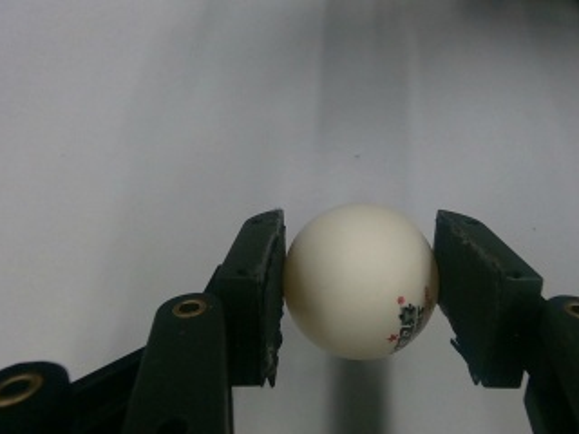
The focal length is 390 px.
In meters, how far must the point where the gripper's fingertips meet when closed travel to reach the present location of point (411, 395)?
0.060

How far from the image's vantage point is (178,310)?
6.9 cm

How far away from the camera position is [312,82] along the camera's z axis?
198 mm

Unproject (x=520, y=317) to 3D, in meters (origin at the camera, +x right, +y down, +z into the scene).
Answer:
(0.041, 0.018, 0.066)

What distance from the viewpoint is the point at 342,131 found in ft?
0.598

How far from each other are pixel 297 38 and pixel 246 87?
1.67 inches

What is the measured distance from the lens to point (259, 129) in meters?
0.188

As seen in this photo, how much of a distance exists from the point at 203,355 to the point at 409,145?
144mm

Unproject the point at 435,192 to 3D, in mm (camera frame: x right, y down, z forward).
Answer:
(62, -10, 162)

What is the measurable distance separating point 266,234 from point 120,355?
95 millimetres

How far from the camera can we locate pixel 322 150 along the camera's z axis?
0.179m

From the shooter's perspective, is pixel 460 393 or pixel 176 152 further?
pixel 176 152

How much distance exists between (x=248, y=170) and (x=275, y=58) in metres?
0.070

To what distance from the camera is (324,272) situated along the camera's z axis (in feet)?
0.252

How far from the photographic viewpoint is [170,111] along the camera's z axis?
0.200 m

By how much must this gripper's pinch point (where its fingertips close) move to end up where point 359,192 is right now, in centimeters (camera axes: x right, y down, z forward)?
(1.0, -1.8, 5.5)

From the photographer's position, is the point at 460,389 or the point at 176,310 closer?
the point at 176,310

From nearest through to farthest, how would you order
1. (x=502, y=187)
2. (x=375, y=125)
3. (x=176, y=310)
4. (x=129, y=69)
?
(x=176, y=310)
(x=502, y=187)
(x=375, y=125)
(x=129, y=69)

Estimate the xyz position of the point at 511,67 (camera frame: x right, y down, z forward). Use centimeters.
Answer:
(11.2, -7.5, 18.7)

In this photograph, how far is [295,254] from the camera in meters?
0.087

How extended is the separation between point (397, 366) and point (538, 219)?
3.28 inches

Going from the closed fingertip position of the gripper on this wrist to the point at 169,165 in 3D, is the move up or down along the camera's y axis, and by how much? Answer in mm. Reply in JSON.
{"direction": "up", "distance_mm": 31}

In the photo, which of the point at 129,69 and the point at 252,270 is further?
the point at 129,69

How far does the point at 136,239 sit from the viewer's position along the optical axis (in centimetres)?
17.0

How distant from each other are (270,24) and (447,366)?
194mm

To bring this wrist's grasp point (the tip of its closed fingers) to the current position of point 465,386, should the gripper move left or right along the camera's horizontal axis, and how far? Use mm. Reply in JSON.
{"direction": "right", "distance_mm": 40}

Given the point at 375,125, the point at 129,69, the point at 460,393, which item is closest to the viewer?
the point at 460,393
